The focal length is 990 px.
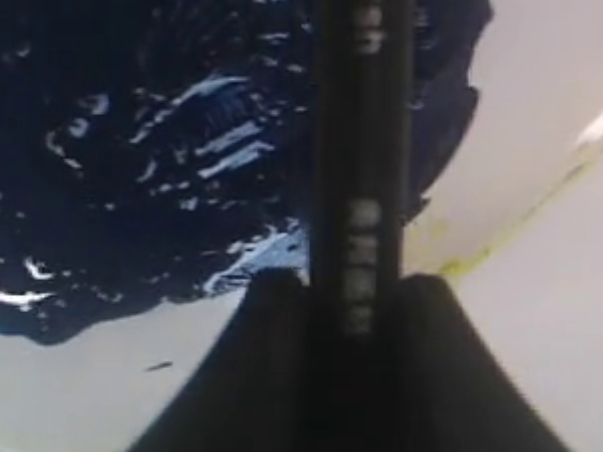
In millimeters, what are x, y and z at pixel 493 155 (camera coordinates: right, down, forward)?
(54, -20, 276)

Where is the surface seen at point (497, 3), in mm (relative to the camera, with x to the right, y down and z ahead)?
(49, -56, 242)

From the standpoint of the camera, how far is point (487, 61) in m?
0.253

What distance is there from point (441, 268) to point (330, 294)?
0.200 m

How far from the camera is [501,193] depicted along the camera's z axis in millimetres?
288

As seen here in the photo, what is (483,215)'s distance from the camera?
29.1 centimetres

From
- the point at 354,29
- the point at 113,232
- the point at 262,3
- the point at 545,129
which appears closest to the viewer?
the point at 354,29

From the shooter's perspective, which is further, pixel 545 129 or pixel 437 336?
pixel 545 129

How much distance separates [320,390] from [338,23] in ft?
0.129

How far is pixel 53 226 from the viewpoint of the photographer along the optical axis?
0.234 metres

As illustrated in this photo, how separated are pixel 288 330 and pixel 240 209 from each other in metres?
0.149

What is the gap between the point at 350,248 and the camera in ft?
0.334

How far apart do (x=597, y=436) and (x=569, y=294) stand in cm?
9.9

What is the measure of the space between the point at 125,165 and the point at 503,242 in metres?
0.127

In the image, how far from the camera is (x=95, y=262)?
0.807ft

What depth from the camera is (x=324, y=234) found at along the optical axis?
10.3cm

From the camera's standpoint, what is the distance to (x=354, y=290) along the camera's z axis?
103 millimetres

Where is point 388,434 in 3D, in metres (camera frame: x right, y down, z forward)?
(0.010, 0.023, 0.110)

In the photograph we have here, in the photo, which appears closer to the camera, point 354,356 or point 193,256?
point 354,356

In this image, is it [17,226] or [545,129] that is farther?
[545,129]

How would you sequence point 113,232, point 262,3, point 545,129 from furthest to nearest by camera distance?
point 545,129
point 113,232
point 262,3

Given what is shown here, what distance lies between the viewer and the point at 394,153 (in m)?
0.100
